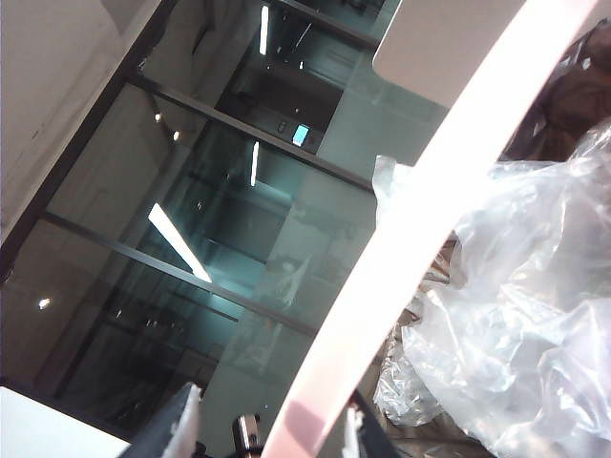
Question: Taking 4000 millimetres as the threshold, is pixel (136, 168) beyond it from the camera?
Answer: No

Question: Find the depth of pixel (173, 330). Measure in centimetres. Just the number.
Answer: 295.2

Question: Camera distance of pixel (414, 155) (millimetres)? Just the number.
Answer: 3207

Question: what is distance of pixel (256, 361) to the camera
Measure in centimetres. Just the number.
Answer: 274.1

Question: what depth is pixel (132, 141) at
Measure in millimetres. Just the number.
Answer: 3148

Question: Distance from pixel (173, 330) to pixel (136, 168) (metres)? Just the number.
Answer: 1.185

